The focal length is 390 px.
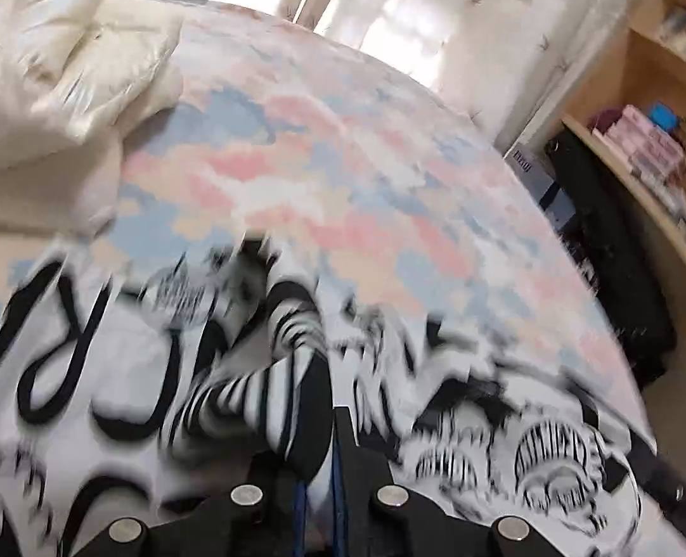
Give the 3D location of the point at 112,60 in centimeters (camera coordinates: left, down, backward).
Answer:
(17.7, -18.2, -23.7)

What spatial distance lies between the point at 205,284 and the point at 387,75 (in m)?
0.94

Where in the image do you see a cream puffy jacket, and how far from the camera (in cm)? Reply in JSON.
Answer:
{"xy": [14, 101], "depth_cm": 15.5}

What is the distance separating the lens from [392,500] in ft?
0.24

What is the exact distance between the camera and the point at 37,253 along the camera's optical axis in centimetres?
22.6

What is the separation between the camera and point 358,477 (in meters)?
0.08

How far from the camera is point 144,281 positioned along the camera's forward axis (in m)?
0.25

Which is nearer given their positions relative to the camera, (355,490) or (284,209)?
(355,490)

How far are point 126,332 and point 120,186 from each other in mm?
166

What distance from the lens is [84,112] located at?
0.20 m

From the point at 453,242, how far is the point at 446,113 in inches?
24.89

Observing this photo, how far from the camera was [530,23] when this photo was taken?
921 millimetres

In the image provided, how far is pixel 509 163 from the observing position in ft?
4.46

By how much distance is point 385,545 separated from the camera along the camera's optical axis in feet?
0.21

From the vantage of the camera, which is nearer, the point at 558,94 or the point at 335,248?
the point at 335,248

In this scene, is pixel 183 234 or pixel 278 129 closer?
pixel 183 234

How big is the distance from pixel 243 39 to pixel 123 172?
0.57 meters

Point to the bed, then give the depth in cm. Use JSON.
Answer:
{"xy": [312, 158], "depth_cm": 48.8}

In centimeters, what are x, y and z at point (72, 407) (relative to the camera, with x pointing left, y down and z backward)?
(14.5, 6.6, -16.5)
